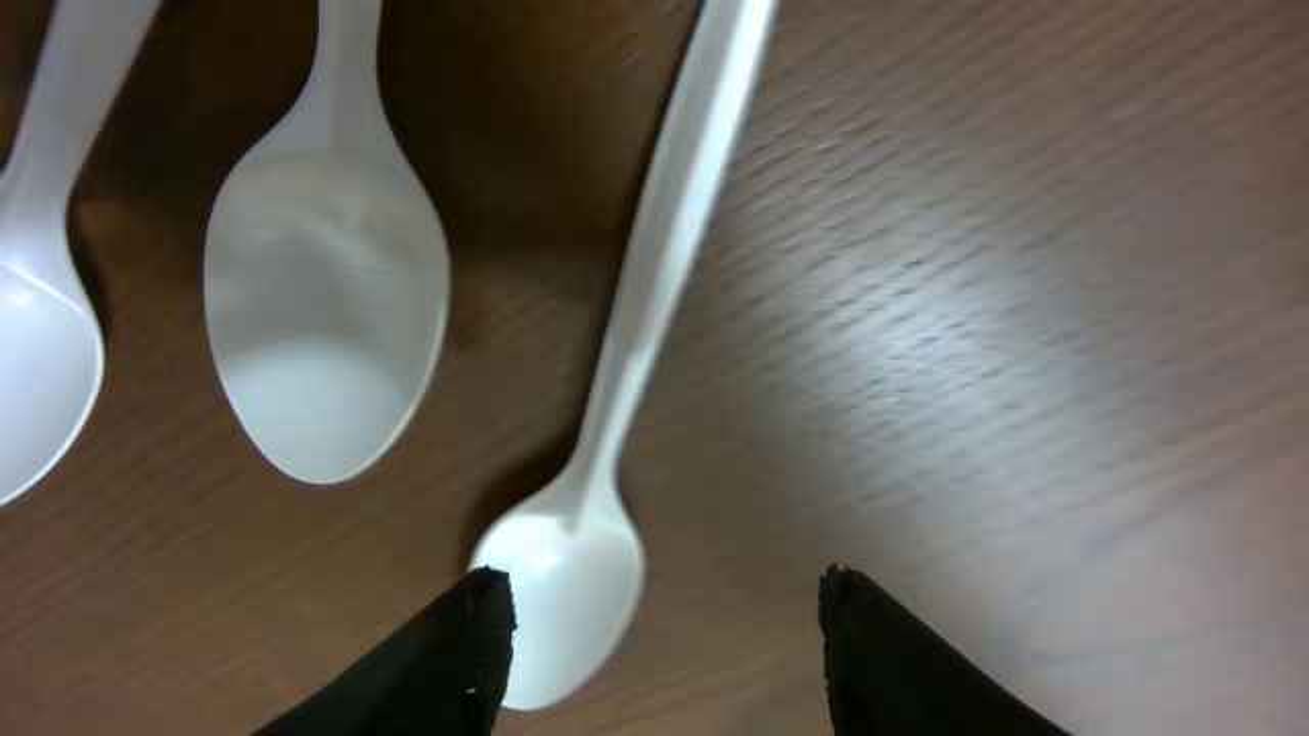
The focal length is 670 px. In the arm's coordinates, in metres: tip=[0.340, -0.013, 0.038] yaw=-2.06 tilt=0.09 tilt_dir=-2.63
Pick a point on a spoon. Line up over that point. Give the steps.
Spoon: at (324, 246)
Going straight down, the gripper lands at: (635, 424)
Offset right in the picture ≈ -0.052 m
Offset up in the picture ≈ 0.039 m
Picture right, in the arm's axes = (cos(yaw), sin(yaw)) = (cos(-2.06), sin(-2.06)) = (-0.470, -0.883)
Picture up, in the arm's axes = (-sin(yaw), cos(yaw)) = (0.883, -0.470)
Move = offset right * picture right + offset up * picture up = -0.052 * (-0.470, -0.883) + 0.039 * (0.883, -0.470) = (0.059, 0.028) m
New position = tip + move = (0.340, -0.013) + (0.059, 0.028) = (0.399, 0.015) m
Distance to move = sqrt(0.059^2 + 0.028^2) = 0.065 m
Lined up to begin with (within 0.02 m)? 0.065 >= 0.02, so no
